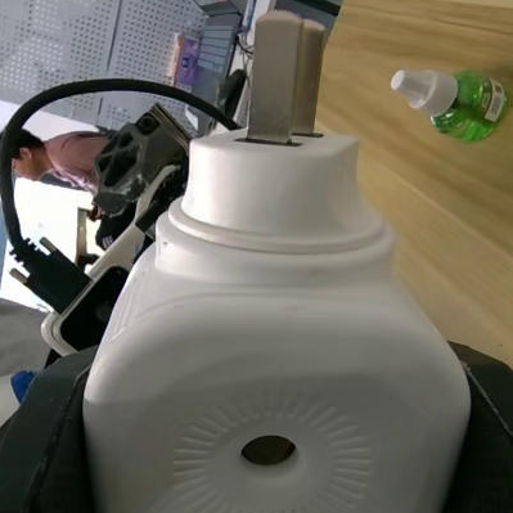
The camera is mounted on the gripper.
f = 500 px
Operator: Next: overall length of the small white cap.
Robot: 37 millimeters
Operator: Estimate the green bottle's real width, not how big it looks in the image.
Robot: 42 millimeters
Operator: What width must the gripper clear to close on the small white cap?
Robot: 25 millimeters
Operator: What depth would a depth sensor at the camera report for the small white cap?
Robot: 335 millimeters
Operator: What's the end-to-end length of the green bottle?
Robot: 64 millimeters
